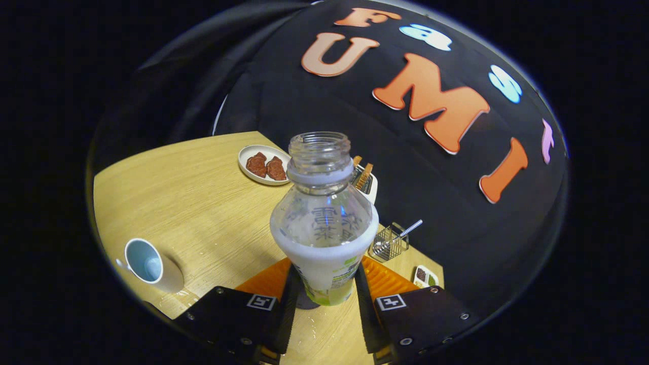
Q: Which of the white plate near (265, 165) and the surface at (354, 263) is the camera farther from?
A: The white plate near (265, 165)
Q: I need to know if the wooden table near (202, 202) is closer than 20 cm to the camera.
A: Nope
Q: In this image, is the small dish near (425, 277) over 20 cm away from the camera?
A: Yep
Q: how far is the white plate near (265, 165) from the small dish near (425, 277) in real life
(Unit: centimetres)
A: 68.1 cm
